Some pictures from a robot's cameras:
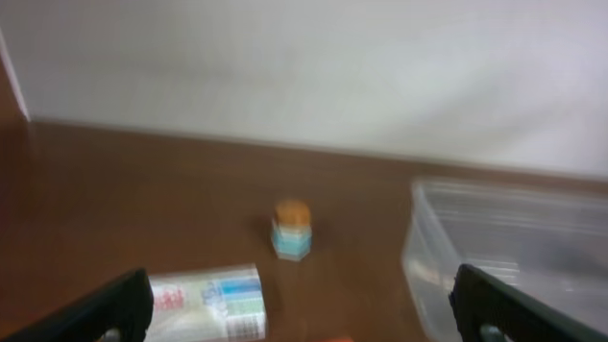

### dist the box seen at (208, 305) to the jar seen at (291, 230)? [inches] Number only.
4.4

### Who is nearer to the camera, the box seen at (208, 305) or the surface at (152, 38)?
box seen at (208, 305)

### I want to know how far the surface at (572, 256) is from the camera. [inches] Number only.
13.9

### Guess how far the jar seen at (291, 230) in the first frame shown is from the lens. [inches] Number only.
13.3

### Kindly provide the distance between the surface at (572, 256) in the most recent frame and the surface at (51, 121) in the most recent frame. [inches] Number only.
35.5

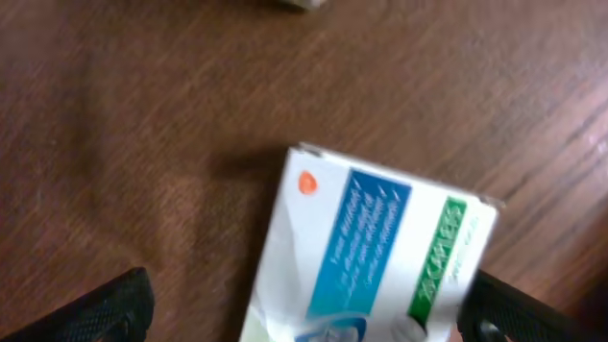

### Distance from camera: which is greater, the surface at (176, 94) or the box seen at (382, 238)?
surface at (176, 94)

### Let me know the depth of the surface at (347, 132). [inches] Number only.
3.7

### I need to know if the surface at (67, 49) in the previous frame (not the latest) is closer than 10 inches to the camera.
no

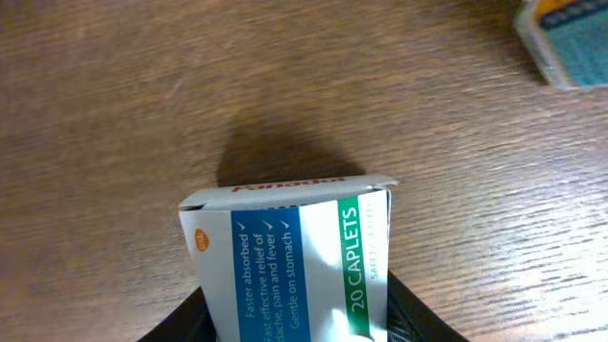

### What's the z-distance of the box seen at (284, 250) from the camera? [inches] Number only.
2.6

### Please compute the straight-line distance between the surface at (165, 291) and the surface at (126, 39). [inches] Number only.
3.1

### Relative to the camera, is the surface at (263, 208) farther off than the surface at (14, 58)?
no

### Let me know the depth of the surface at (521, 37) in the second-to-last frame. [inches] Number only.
3.4

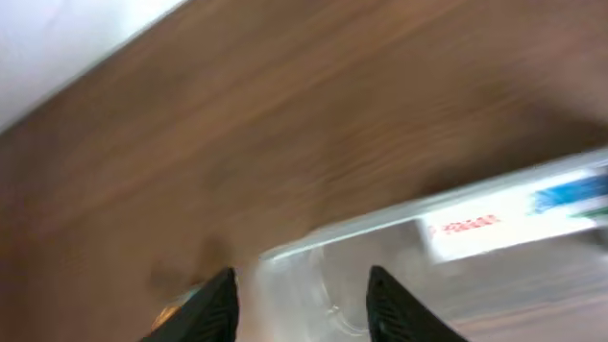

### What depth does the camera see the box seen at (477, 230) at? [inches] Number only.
9.5

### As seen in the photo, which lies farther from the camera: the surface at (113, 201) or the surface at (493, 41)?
surface at (113, 201)

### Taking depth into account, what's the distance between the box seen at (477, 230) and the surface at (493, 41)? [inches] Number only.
6.2

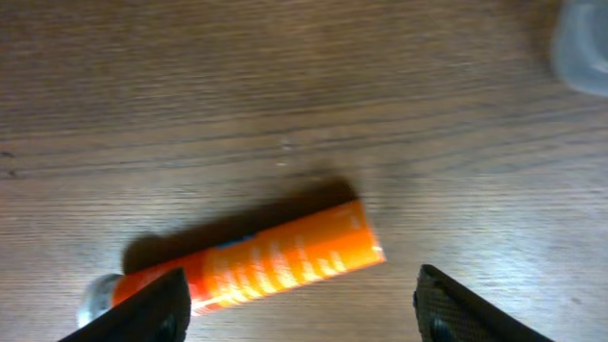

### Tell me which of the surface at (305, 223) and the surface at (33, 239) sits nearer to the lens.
surface at (305, 223)

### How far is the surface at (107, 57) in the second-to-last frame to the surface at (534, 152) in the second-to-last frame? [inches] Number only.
18.1

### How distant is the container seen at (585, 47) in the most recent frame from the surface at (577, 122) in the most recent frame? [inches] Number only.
1.1

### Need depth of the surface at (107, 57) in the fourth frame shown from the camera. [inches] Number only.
14.7

